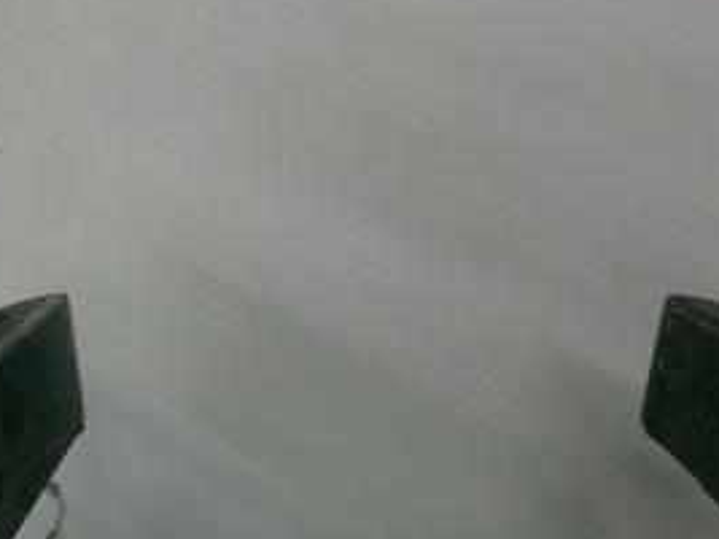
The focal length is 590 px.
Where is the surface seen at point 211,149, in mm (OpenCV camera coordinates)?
(-34, -27, 131)

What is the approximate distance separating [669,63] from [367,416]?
10.0 centimetres

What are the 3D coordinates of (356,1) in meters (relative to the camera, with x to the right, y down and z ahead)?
(-0.001, -0.065, 0.143)

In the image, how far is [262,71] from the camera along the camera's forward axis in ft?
0.452

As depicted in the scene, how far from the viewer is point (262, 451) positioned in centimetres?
10.8

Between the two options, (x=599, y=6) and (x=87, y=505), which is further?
(x=599, y=6)

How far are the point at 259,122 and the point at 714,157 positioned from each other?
9.6cm

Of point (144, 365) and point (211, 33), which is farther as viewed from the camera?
point (211, 33)

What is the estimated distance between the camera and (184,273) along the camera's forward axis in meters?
0.121

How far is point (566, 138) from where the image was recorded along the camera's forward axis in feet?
0.420

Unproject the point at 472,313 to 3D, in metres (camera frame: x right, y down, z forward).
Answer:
(0.022, 0.009, 0.116)

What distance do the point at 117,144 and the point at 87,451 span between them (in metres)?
0.069

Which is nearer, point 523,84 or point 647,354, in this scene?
point 647,354

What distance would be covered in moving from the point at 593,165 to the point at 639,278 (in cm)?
2.5

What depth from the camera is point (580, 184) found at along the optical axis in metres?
0.124

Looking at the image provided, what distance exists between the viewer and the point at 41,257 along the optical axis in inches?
4.90

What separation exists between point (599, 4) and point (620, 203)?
51mm

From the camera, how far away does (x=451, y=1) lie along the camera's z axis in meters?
0.142

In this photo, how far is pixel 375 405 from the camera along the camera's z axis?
110 millimetres

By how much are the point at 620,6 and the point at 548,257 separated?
6.5 centimetres

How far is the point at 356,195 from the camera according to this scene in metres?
0.125
